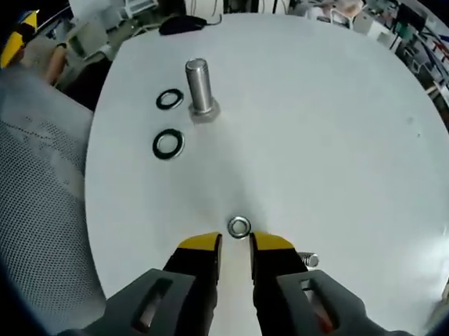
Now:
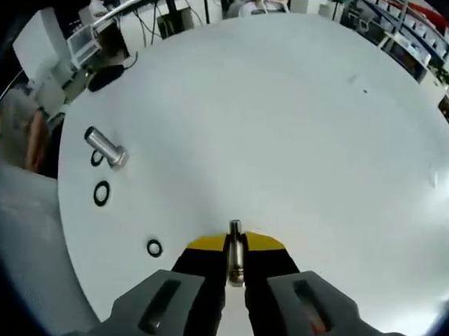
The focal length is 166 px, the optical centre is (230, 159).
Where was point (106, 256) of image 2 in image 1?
[152, 226]
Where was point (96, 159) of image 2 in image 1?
[165, 103]
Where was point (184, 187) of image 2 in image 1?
[286, 168]
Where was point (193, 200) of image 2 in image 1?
[294, 184]
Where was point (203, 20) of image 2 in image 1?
[269, 9]
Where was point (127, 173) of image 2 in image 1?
[213, 131]
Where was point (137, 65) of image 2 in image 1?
[220, 25]
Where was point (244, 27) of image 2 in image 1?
[328, 33]
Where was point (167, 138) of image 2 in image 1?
[268, 110]
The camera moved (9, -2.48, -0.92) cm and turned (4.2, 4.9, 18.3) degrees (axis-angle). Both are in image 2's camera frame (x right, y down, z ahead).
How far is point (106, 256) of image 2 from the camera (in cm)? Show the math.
Same point in image 1: (152, 226)
Lens distortion: too large to triangulate
Depth by eye: about 12.8 cm
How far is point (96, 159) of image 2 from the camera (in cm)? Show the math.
Same point in image 1: (165, 103)
Lens distortion: too large to triangulate
Depth by eye: about 19.0 cm
